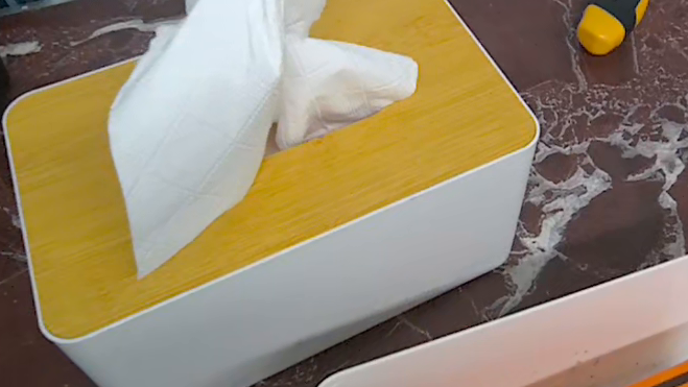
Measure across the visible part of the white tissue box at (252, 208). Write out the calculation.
Physical span: about 21.1 cm
Endpoints: (31, 280), (533, 118)
Span in the image = sqrt((533 - 31)^2 + (280 - 118)^2) = 527 px
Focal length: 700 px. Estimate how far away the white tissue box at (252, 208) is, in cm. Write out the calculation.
Depth = focal length * physical span / span in the image = 700 * 21.1 / 527 = 28.0 cm
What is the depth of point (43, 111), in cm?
31.0
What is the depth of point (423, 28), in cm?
34.7
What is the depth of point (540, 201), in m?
0.41
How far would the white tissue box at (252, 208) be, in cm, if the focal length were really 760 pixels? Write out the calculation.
Depth = focal length * physical span / span in the image = 760 * 21.1 / 527 = 30.4 cm
